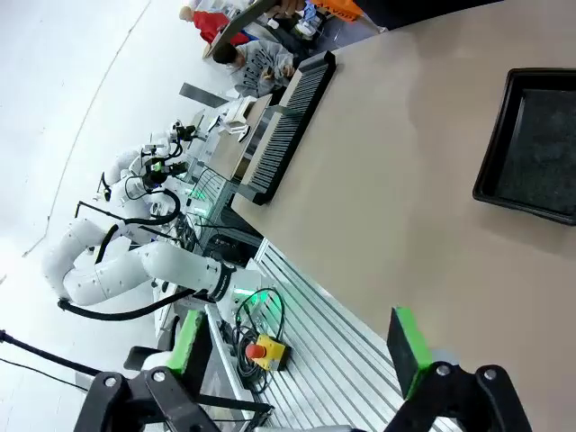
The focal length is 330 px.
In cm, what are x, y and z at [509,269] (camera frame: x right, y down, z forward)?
(23.4, 4.9, 28.6)

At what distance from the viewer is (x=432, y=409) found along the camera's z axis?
7.4cm

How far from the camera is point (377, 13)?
2.084 ft

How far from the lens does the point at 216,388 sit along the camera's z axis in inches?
37.61

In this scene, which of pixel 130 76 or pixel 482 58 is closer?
pixel 482 58

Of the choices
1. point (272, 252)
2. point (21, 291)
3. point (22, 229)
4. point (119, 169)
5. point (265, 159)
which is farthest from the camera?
point (22, 229)

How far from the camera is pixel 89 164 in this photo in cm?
439.8

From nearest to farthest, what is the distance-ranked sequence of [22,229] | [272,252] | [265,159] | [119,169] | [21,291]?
1. [265,159]
2. [272,252]
3. [119,169]
4. [21,291]
5. [22,229]

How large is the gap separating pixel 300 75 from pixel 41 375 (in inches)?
128.65

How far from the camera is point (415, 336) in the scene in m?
0.107

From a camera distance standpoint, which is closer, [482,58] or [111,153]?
[482,58]

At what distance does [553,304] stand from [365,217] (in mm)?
337

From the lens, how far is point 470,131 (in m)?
0.392

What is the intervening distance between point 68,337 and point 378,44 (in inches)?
154.00

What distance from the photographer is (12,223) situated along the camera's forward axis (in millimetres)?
4077

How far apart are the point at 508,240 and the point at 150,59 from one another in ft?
17.109

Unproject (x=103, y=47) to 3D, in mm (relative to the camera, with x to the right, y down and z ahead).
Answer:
(-2836, -2688, 3857)

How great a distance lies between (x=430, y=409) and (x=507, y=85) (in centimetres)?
40.9

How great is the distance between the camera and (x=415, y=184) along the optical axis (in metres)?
0.456

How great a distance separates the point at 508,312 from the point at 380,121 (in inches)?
16.96

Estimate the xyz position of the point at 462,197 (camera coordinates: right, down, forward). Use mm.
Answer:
(222, -33, 374)

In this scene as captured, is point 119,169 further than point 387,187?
Yes

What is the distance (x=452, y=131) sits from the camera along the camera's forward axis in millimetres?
422
